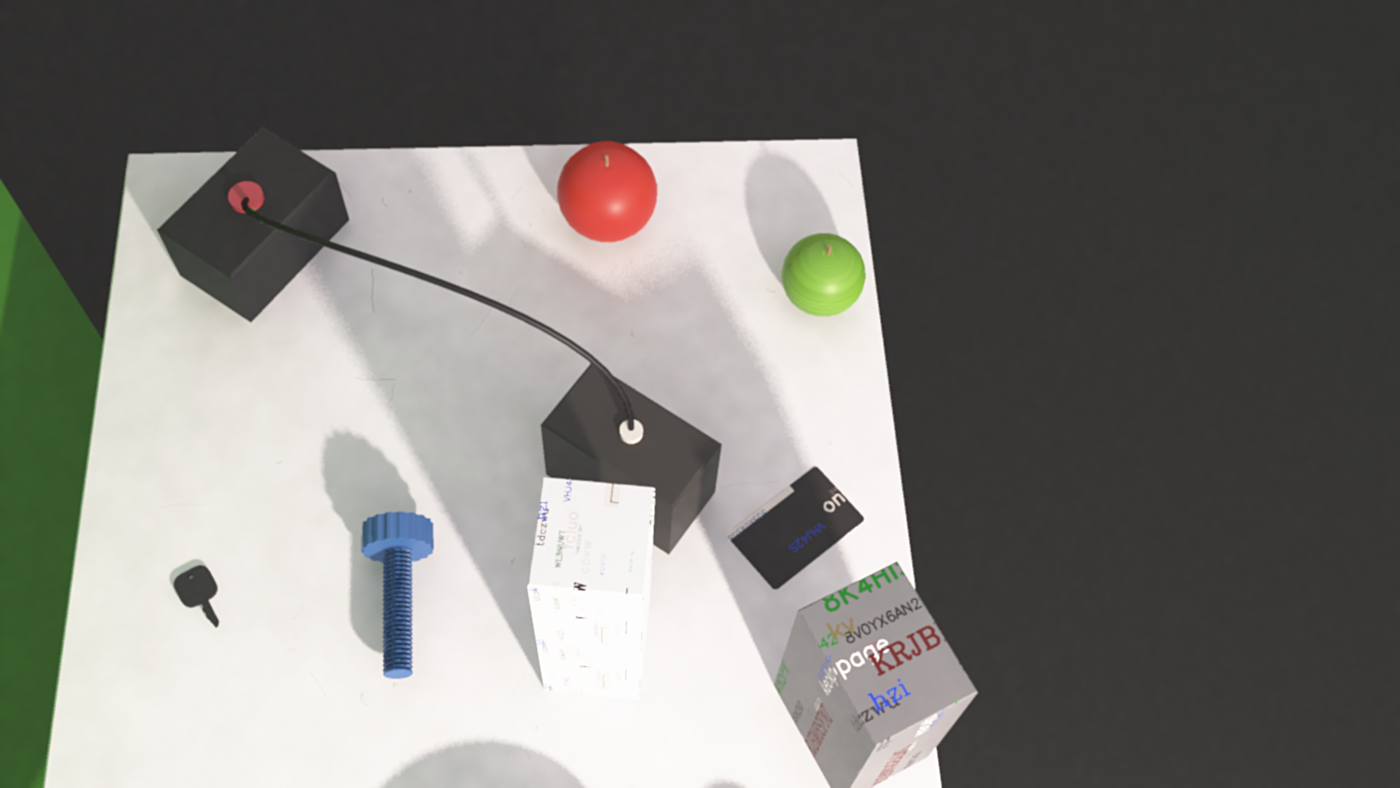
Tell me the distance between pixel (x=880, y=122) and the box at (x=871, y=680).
Approximately 1.37m
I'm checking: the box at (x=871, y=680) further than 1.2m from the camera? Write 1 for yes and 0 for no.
0
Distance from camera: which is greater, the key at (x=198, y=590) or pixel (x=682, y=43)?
Pixel (x=682, y=43)
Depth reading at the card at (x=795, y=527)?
Approximately 1.06m
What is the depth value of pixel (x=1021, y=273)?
Approximately 2.00m
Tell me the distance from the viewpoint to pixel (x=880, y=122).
Approximately 2.10m
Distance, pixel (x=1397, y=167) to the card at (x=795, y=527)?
Approximately 1.45m
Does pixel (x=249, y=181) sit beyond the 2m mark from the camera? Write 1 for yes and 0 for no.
0
